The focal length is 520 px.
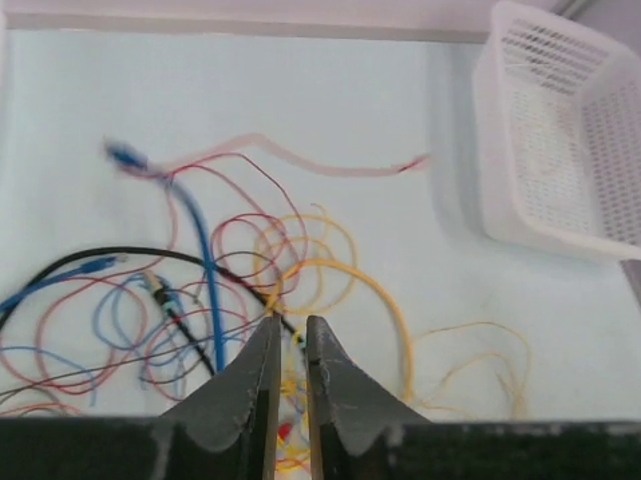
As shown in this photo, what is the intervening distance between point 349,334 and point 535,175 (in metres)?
0.385

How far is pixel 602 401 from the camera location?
64.3 cm

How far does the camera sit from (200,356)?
0.490 metres

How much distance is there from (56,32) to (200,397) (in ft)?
2.026

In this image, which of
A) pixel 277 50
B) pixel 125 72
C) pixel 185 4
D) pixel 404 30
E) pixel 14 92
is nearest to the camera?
pixel 14 92

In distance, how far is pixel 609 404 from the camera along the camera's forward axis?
2.116 feet

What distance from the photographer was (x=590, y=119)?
0.815m

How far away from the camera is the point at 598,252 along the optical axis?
0.645 metres

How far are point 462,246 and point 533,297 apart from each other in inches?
4.45

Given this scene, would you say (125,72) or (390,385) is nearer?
(390,385)

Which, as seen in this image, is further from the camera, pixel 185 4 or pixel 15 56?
pixel 185 4

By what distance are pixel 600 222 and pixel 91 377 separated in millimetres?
688

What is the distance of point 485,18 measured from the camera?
83.7 centimetres

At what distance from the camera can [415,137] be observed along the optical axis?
0.704 metres

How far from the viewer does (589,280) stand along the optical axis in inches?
28.15

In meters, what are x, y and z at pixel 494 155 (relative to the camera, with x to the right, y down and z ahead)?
(0.210, -0.102, 0.648)

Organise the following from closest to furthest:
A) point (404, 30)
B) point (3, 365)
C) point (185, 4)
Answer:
point (3, 365)
point (185, 4)
point (404, 30)

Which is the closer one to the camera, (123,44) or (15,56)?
(15,56)

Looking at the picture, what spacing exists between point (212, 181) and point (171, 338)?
0.181 m

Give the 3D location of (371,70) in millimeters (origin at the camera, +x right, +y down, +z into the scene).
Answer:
(68, -231, 726)

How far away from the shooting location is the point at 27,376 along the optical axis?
434 millimetres

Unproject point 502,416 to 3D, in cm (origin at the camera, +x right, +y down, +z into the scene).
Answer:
(20.4, 19.9, 58.5)

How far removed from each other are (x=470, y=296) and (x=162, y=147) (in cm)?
39.6
